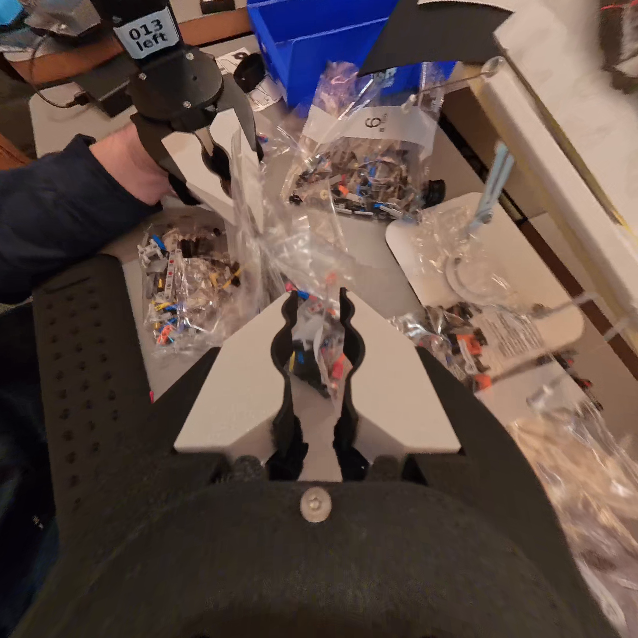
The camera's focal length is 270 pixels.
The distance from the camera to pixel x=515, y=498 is 54 millimetres.
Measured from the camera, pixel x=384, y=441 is 66 millimetres away.
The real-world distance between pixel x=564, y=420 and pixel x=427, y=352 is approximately 281 millimetres.
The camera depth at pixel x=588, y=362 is 305 millimetres.
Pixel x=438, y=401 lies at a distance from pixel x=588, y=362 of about 359 millimetres.
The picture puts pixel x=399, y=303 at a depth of 329 millimetres.
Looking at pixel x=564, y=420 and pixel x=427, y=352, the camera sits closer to pixel x=427, y=352.
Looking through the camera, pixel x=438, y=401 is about 74 millimetres away.
